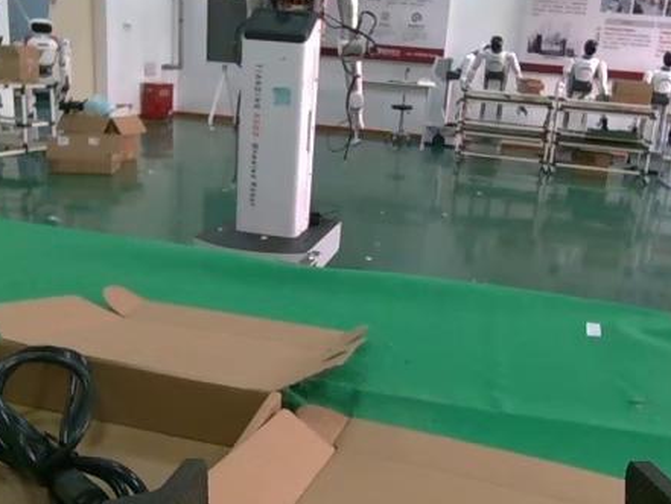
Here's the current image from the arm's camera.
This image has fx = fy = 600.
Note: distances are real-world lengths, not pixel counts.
Distance between pixel (190,43) and pixel (442,12) please
2.98 metres
What depth does the camera see pixel (67,209) at?
3.91 metres
which is nearer, pixel (190,43) or pixel (96,180)
pixel (96,180)
